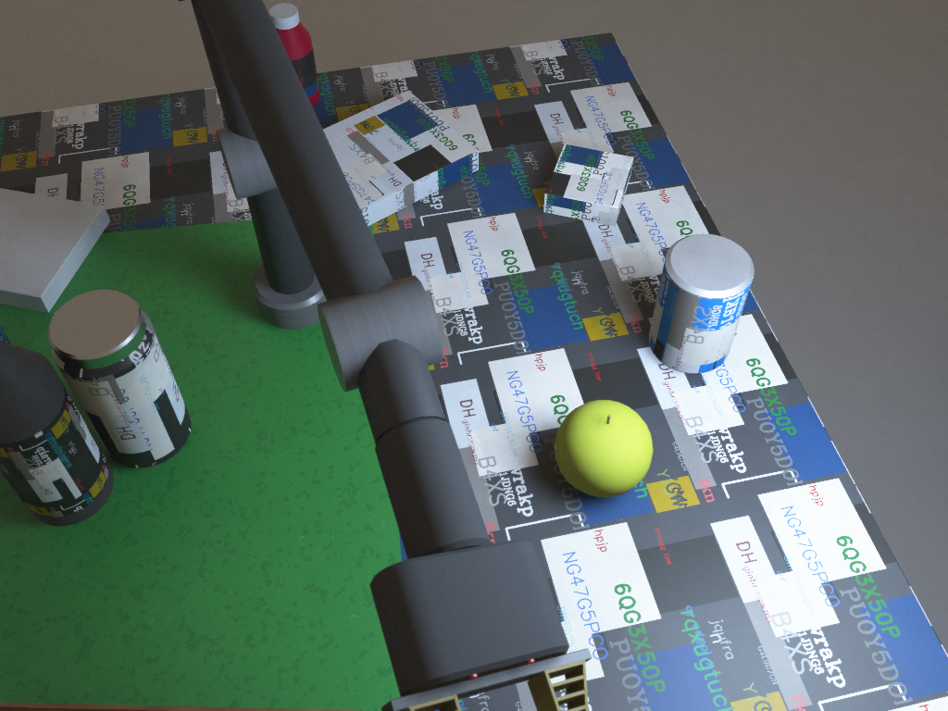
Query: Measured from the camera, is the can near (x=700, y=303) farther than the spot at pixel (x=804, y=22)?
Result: No
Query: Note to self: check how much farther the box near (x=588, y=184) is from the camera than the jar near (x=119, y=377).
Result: 27.6 cm
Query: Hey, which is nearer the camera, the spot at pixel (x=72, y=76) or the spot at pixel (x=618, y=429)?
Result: The spot at pixel (x=618, y=429)
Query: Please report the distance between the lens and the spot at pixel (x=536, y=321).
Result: 91.6 cm
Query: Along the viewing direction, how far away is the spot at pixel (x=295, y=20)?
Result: 104.2 cm
